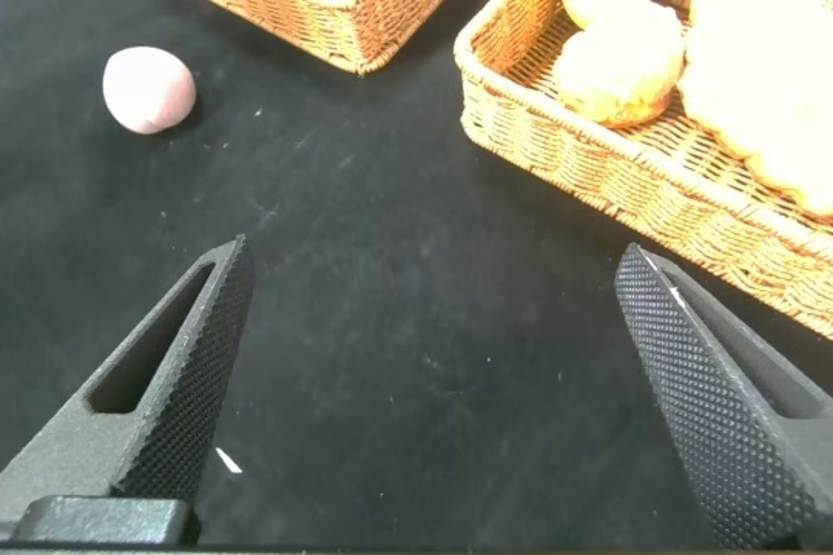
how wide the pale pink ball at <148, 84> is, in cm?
Maybe 6.8 centimetres.
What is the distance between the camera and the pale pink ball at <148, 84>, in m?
That's 0.380 metres.
